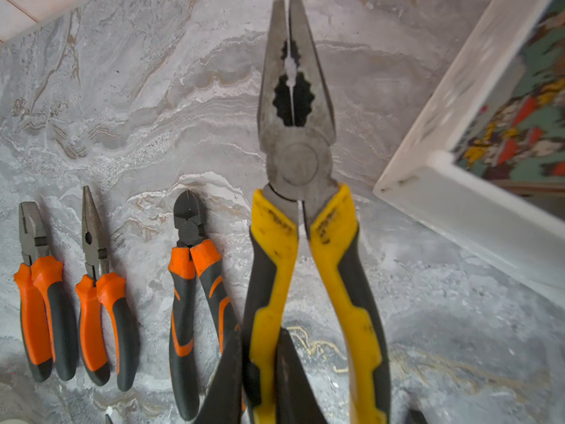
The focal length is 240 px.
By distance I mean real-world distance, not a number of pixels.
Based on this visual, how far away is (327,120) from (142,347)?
23.6 centimetres

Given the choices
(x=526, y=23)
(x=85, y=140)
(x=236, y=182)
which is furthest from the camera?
(x=85, y=140)

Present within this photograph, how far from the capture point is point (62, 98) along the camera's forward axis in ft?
0.756

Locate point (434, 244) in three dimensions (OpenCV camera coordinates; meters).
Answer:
(0.098, 0.020, 0.163)

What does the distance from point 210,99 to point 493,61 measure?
0.179 m

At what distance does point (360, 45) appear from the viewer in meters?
0.175

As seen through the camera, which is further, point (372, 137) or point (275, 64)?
point (372, 137)

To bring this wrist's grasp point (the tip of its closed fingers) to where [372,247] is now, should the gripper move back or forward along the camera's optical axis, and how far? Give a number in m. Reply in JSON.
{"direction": "forward", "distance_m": 0.075}

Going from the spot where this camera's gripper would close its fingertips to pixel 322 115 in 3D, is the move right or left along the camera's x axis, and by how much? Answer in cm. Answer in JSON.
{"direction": "right", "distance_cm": 2.1}

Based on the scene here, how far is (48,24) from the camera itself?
240mm

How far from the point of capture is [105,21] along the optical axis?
222 millimetres

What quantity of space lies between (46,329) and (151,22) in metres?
0.299

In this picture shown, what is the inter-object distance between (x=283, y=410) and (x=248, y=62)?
209mm

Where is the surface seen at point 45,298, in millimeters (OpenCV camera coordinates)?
(-224, 76, 206)

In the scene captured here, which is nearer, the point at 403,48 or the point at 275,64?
the point at 275,64

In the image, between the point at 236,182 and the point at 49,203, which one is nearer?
the point at 236,182

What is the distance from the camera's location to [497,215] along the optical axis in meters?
0.082

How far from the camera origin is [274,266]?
0.080m

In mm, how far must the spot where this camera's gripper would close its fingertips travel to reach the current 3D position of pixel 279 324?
20

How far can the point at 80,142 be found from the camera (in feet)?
0.733

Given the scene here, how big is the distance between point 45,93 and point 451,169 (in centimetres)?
36.5

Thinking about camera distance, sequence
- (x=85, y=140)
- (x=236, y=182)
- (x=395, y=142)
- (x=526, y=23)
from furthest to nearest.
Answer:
(x=85, y=140) → (x=236, y=182) → (x=395, y=142) → (x=526, y=23)

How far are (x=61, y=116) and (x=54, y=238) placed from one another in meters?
0.121

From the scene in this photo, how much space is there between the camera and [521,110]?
0.358ft

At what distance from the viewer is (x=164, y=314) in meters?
0.201

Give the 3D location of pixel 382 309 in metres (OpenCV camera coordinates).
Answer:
(0.067, 0.061, 0.168)

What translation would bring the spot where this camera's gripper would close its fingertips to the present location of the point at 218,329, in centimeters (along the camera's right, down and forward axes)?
(-3.9, 2.9, 7.4)
